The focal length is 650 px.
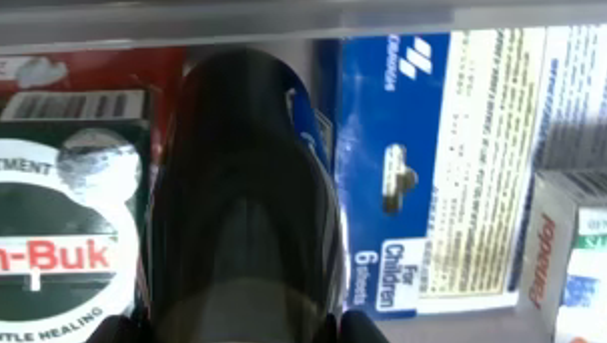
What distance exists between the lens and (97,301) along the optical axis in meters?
0.150

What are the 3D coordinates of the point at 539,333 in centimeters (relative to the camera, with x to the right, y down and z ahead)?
(6.8, 4.7, 20.6)

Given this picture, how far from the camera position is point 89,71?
0.499 ft

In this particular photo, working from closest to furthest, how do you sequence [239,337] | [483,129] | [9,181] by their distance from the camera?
[239,337], [9,181], [483,129]

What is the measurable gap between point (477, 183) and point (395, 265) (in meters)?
0.035

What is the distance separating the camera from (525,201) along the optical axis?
0.678 feet

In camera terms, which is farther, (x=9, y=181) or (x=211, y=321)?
(x=9, y=181)

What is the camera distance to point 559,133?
7.80 inches

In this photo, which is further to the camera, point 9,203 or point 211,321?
point 9,203

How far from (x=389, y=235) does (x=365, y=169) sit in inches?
0.94

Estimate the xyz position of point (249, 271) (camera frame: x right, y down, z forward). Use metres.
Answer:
(-0.007, 0.013, 0.087)

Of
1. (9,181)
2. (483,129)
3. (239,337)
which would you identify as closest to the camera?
(239,337)

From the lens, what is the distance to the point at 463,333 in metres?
0.262

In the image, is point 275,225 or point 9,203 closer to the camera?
point 275,225

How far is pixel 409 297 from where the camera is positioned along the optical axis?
0.701 feet

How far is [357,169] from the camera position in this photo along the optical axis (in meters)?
0.190

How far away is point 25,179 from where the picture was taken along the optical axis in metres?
0.133

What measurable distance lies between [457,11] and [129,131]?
0.306 feet

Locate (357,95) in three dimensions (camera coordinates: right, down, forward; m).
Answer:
(0.014, -0.021, 0.180)

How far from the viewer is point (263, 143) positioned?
0.105 meters

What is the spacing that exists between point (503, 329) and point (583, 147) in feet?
0.304

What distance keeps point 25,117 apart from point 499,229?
144mm

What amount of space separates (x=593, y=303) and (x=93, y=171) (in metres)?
0.140
